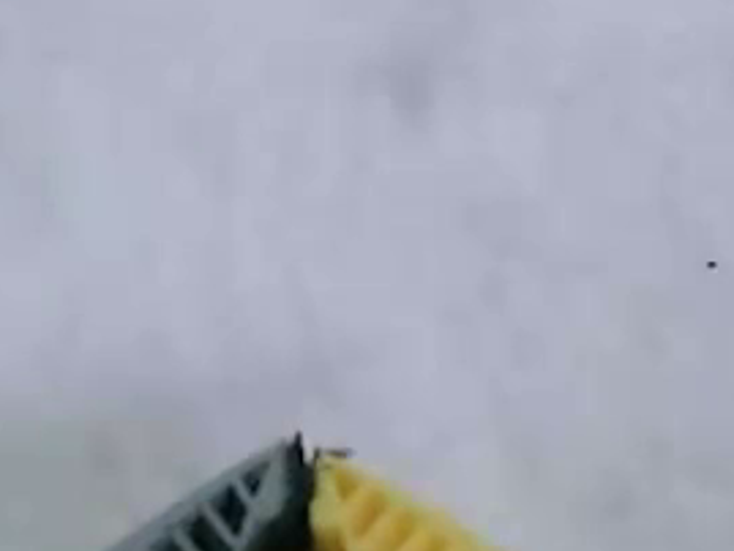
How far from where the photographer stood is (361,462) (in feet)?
0.467

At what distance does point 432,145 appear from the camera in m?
0.148

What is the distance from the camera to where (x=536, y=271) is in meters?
0.145

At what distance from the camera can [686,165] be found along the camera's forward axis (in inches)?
5.76

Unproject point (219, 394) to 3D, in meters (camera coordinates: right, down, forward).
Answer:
(-0.017, 0.014, 0.144)

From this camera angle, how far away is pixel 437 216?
5.76 inches

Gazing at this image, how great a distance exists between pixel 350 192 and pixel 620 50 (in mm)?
37

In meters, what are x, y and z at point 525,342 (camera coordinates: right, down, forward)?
(0.019, 0.008, 0.144)

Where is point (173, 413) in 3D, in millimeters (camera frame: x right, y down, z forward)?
(-23, 16, 144)

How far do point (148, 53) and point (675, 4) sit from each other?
0.211 feet

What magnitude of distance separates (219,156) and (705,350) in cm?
6.2

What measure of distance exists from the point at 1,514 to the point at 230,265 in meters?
0.039

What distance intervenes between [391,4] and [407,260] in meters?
0.032

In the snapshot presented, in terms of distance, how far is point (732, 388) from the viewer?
0.142m

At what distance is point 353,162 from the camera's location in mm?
148

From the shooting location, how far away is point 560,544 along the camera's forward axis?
14.0 centimetres

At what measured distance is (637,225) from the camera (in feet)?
0.477

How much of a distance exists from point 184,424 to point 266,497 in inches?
1.07
